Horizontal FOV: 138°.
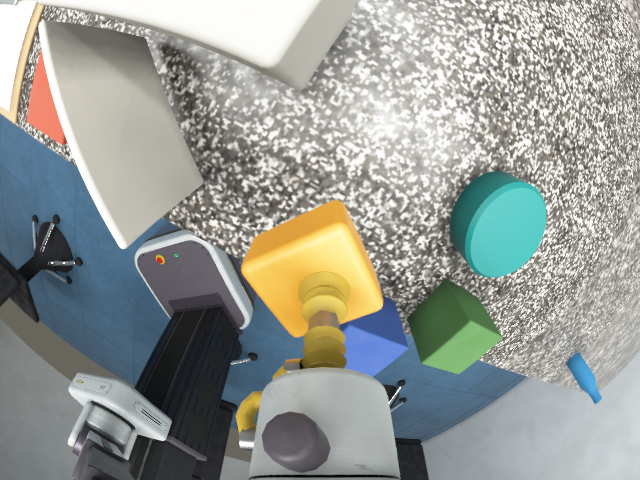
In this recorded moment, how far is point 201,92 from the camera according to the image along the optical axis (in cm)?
23.5

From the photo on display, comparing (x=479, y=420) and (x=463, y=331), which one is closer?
(x=463, y=331)

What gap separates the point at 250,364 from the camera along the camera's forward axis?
5.815ft

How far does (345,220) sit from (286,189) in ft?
0.619

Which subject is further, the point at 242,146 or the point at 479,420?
the point at 479,420

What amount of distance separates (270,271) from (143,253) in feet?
3.914

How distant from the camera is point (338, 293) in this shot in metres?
0.112

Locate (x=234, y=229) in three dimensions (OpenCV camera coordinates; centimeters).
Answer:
(-10.5, -1.3, 31.4)

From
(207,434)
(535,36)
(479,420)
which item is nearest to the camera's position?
(535,36)

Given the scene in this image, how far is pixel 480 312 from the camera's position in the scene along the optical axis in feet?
1.029

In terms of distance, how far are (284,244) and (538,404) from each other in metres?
3.398

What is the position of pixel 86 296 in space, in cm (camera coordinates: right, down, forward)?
(-189.4, 45.8, 153.2)

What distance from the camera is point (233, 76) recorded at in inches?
8.99

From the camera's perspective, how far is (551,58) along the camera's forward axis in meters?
0.189

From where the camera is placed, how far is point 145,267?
105.7 cm

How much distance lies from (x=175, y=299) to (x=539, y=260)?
4.485ft

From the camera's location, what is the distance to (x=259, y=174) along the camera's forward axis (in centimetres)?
28.1

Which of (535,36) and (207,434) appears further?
(207,434)

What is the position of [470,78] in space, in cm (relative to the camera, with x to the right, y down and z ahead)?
(16.5, -17.8, 22.1)

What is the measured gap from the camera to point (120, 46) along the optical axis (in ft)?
0.479

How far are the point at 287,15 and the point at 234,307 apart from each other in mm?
1208

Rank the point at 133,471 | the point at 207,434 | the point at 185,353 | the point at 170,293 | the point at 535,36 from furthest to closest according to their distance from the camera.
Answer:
the point at 170,293
the point at 185,353
the point at 207,434
the point at 133,471
the point at 535,36

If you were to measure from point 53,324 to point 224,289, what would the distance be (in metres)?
2.818
